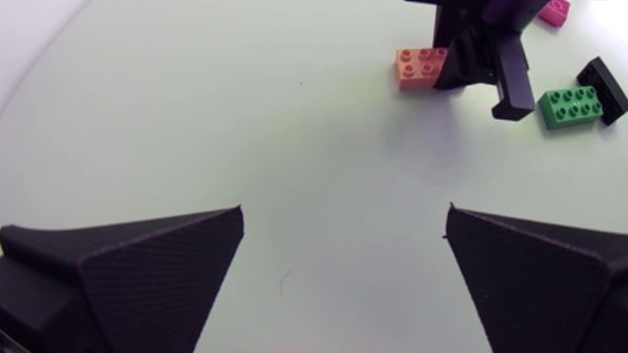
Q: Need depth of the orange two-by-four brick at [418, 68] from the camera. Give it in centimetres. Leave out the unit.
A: 25.6
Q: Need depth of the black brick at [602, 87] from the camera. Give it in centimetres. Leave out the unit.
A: 21.1
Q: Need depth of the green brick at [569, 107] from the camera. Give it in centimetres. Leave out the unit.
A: 22.2
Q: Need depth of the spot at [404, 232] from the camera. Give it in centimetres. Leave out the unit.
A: 24.4
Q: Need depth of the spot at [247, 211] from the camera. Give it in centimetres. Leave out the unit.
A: 27.1
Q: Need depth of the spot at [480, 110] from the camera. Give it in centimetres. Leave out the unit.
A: 25.7
